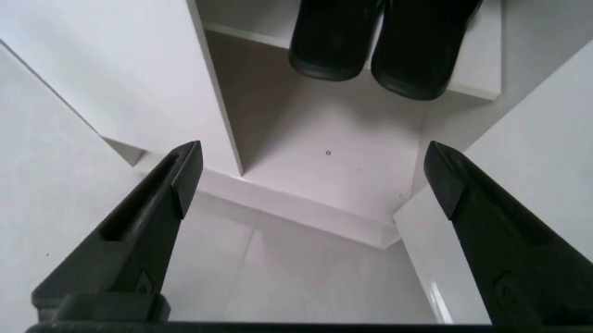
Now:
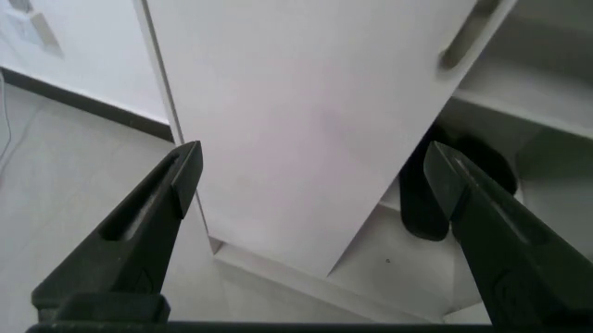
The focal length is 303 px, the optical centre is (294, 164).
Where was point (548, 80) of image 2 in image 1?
out of view
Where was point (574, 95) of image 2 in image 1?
out of view
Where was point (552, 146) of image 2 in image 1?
out of view
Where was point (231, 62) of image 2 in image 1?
out of view
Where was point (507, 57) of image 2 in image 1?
out of view
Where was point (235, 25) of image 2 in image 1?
out of view
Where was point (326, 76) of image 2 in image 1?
out of view
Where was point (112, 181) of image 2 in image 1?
[26, 97]
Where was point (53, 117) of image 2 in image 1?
out of view
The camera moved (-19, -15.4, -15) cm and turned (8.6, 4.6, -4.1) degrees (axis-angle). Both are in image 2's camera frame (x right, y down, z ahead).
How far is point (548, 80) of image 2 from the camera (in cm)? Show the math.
Same point in image 1: out of view, so can't triangulate
Depth by eye ≈ 33.2 cm
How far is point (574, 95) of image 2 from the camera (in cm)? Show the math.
Same point in image 1: out of view, so can't triangulate
Depth by eye ≈ 32.0 cm
